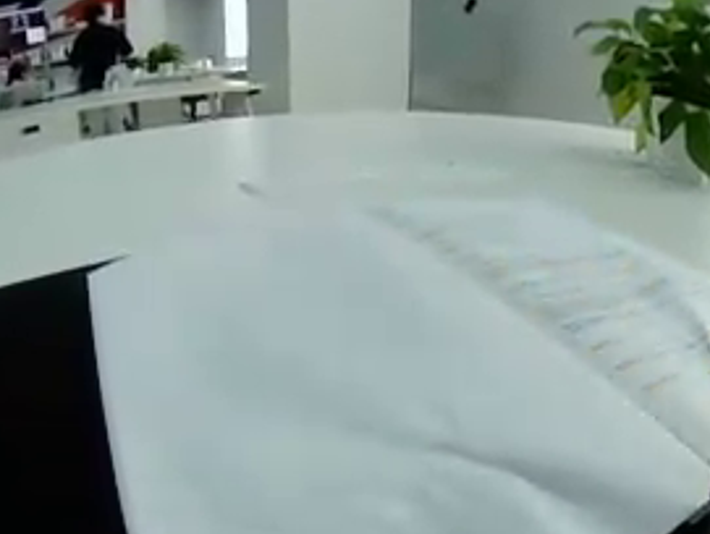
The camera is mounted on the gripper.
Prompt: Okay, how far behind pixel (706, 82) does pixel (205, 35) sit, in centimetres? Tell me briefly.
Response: 574.5 centimeters farther.

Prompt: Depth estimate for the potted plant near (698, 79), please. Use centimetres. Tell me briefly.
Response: Around 70.9 centimeters.

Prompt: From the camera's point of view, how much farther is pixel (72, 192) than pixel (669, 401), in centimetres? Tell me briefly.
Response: By about 33.6 centimeters.

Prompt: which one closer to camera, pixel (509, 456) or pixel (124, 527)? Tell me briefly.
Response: Pixel (124, 527) sits closer.

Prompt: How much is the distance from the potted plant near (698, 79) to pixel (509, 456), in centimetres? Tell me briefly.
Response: Best guess: 81.9 centimeters.

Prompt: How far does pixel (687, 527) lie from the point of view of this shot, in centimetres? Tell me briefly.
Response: 14.5 centimeters or so.

